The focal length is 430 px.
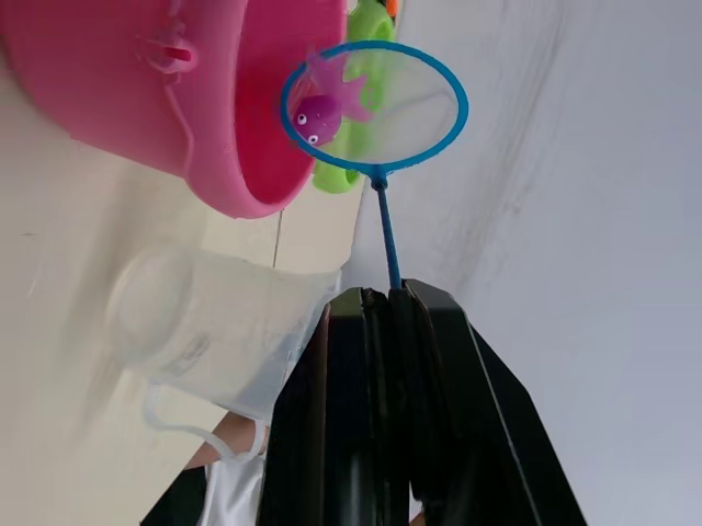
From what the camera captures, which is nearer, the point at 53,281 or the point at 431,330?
the point at 431,330

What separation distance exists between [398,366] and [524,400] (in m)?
0.019

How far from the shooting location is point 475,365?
63 millimetres

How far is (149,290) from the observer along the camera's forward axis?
252 millimetres

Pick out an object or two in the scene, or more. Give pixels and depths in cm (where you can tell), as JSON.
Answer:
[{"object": "pink fish", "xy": [323, 104], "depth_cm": 17.2}, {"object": "small round blue-rimmed net", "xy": [374, 106]}]

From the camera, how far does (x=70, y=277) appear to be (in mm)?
212

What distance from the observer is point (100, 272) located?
229 millimetres

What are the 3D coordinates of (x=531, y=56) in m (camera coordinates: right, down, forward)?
(0.258, -0.291, 0.609)

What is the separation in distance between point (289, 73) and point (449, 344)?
0.164 m

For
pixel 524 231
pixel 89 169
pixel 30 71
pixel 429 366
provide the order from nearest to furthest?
pixel 429 366 < pixel 30 71 < pixel 89 169 < pixel 524 231

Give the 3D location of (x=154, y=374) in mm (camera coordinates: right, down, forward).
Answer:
(-114, 66, 249)

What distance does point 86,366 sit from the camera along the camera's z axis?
0.793ft

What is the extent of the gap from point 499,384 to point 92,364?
0.832ft

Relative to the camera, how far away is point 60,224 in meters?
0.195

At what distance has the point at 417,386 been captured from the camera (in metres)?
0.064

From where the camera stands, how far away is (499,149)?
66.7cm

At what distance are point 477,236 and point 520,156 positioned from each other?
14.4 centimetres

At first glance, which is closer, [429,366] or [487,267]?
[429,366]
